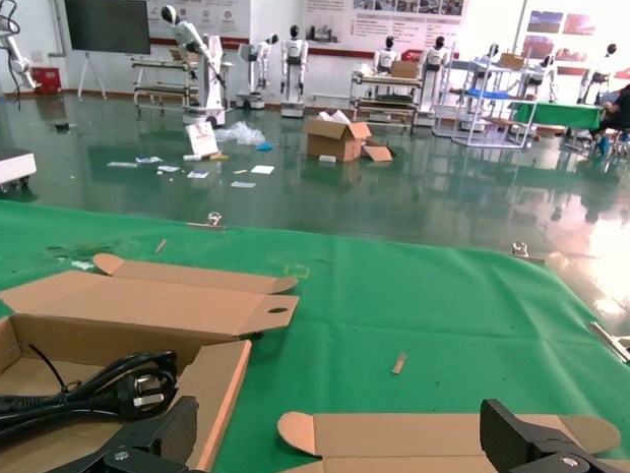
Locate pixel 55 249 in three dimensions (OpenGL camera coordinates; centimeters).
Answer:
(-41.9, -2.1, -63.7)

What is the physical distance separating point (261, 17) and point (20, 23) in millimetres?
3176

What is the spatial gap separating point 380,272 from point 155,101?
613.7cm

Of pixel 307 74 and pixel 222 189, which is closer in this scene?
pixel 222 189

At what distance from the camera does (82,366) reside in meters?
0.413

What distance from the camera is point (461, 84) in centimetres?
532.3

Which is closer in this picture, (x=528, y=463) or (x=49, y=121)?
(x=528, y=463)

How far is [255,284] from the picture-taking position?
0.574 meters

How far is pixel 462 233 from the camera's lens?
2.702 metres

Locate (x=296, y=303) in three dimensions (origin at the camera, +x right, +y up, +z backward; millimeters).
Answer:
(-24, -85, -507)

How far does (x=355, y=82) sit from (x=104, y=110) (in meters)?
3.419

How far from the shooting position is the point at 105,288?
505 millimetres

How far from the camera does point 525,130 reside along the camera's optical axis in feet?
16.308

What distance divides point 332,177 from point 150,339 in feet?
10.797

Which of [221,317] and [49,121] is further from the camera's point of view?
[49,121]

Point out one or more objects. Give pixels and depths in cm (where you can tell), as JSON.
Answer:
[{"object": "cable", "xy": [101, 389]}, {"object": "holed box", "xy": [216, 377], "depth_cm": 33.9}, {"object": "plain lid", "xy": [445, 438], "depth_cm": 35.6}]

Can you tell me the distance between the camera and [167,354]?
0.380m

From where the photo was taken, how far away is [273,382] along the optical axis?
0.408 metres
